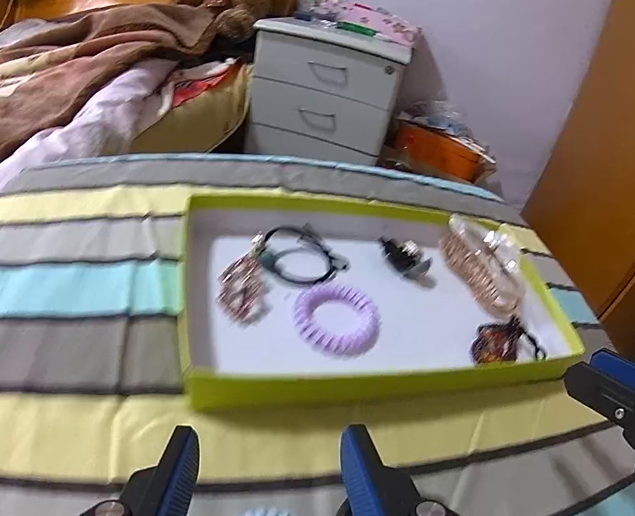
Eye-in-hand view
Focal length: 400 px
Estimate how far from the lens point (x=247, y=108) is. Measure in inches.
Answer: Approx. 41.6 in.
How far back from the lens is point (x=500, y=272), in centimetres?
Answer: Approx. 28.0 cm.
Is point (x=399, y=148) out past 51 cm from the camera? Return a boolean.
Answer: True
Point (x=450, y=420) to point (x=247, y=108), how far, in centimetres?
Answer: Approx. 103.0 cm.
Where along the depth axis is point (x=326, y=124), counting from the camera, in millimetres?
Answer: Approx. 1041 mm.
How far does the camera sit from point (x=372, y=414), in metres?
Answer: Approx. 0.199 m.
